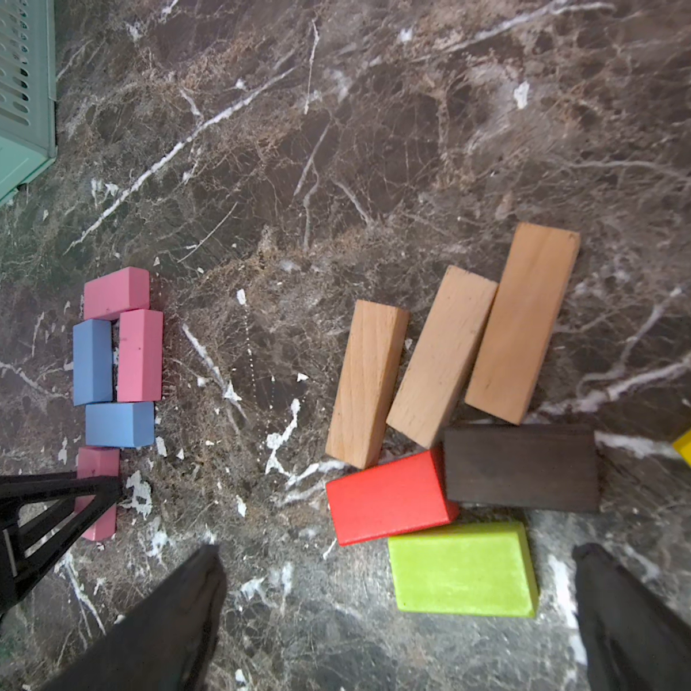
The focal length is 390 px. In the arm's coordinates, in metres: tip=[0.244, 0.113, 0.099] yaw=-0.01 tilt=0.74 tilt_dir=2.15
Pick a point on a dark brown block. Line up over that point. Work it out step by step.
Dark brown block: pixel (529, 466)
Where the gripper would land: (480, 499)
Gap right in the image ≈ 0.021 m
Gap up in the image ≈ 0.014 m
Image right, in the arm's axes = (cos(yaw), sin(yaw)) = (cos(-0.01), sin(-0.01)) = (1.000, -0.010)
Image up, in the arm's axes = (-sin(yaw), cos(yaw)) = (0.010, 1.000)
Move = gap right · image right + gap up · image up = 0.021 · (1.000, -0.010) + 0.014 · (0.010, 1.000) = (0.021, 0.014) m
Target = tip + move = (0.244, 0.113) + (0.021, 0.014) = (0.265, 0.127) m
Length of the move = √(0.021² + 0.014²) = 0.025 m
Lined up before moving (within 0.02 m)? 0.025 ≥ 0.02, so no
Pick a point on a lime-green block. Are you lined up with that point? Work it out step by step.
Lime-green block: pixel (464, 569)
Where the gripper would land: (480, 499)
Gap right in the image ≈ -0.007 m
Gap up in the image ≈ -0.028 m
Image right, in the arm's axes = (cos(yaw), sin(yaw)) = (cos(-0.01), sin(-0.01)) = (1.000, -0.010)
Image up, in the arm's axes = (-sin(yaw), cos(yaw)) = (0.010, 1.000)
Move = gap right · image right + gap up · image up = -0.007 · (1.000, -0.010) + (-0.028) · (0.010, 1.000) = (-0.007, -0.028) m
Target = tip + move = (0.244, 0.113) + (-0.007, -0.028) = (0.237, 0.085) m
Length of the move = √((-0.007)² + (-0.028)²) = 0.029 m
Lined up (within 0.02 m)? 0.029 ≥ 0.02, so no
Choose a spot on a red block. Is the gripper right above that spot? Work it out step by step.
Red block: pixel (391, 500)
Where the gripper would land: (480, 499)
Gap right in the image ≈ -0.041 m
Gap up in the image ≈ -0.005 m
Image right, in the arm's axes = (cos(yaw), sin(yaw)) = (cos(-0.01), sin(-0.01)) = (1.000, -0.010)
Image up, in the arm's axes = (-sin(yaw), cos(yaw)) = (0.010, 1.000)
Move = gap right · image right + gap up · image up = -0.041 · (1.000, -0.010) + (-0.005) · (0.010, 1.000) = (-0.041, -0.005) m
Target = tip + move = (0.244, 0.113) + (-0.041, -0.005) = (0.203, 0.108) m
Length of the move = √((-0.041)² + (-0.005)²) = 0.041 m
Lined up (within 0.02 m)? 0.041 ≥ 0.02, so no
